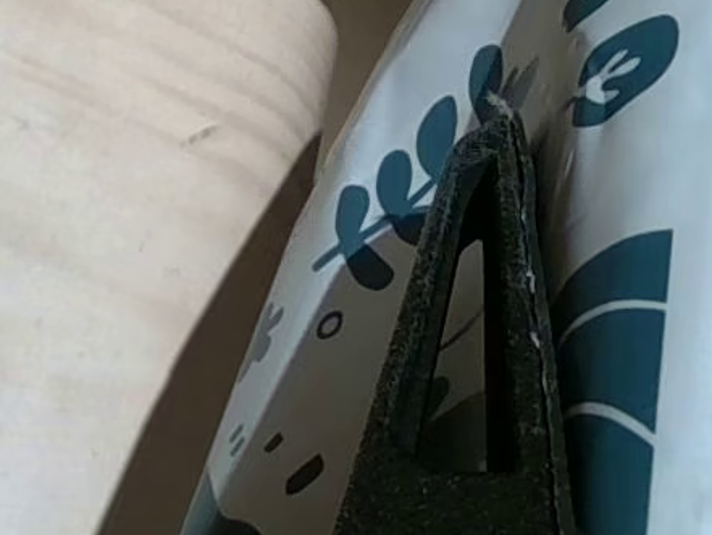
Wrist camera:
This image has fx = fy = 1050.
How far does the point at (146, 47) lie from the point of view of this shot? About 12.1 inches from the camera.
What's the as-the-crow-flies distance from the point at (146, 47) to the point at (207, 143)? approx 1.3 inches
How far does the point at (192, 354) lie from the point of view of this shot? 11.1 inches from the camera.
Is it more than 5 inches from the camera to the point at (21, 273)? Yes.
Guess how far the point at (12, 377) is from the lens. Estimated at 10.2 inches.
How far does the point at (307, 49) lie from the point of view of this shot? It's roughly 13.1 inches from the lens.
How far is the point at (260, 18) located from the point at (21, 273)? roughly 4.4 inches
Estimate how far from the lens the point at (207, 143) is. It's 12.0 inches away.
